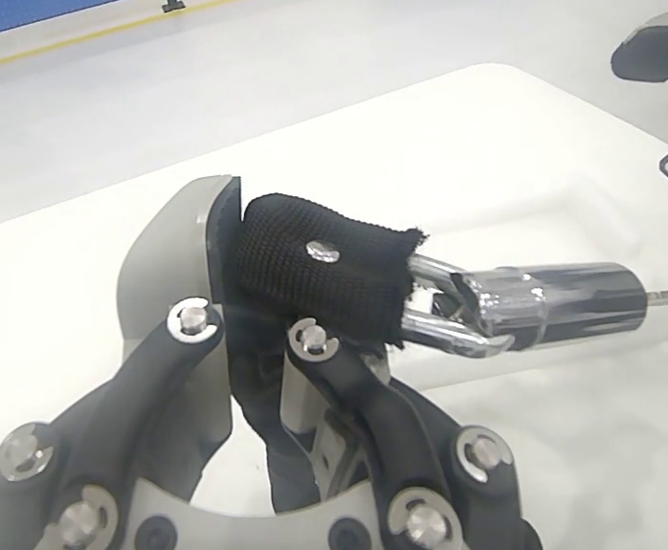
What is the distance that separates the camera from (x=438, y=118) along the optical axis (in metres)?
0.631

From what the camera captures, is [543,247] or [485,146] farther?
[485,146]

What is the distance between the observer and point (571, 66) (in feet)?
6.674

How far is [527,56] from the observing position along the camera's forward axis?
2.106 m

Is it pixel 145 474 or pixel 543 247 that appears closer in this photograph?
pixel 145 474

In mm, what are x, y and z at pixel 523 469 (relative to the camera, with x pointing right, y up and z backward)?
(124, -128, -336)

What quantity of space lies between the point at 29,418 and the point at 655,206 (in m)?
0.622

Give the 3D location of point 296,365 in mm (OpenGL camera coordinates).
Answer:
(-7, -17, -89)

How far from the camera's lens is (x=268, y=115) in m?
1.863

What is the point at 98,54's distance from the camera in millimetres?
2359

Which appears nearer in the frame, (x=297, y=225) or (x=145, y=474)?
(x=145, y=474)

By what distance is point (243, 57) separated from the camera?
2225mm

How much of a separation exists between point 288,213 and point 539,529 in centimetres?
29.9

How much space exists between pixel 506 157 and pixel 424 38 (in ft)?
6.546

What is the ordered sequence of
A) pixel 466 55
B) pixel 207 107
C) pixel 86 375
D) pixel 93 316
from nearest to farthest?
1. pixel 86 375
2. pixel 93 316
3. pixel 207 107
4. pixel 466 55

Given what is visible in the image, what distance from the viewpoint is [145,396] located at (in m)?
0.078

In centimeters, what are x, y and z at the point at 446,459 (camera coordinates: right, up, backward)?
(1.8, -3.0, -8.2)

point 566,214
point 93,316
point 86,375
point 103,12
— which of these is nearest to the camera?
point 86,375

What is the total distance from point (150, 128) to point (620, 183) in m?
1.773

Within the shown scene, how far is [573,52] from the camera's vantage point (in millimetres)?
2115

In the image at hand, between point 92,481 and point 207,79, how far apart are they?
91.19 inches

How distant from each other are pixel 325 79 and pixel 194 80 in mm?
647

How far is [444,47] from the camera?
7.184 ft
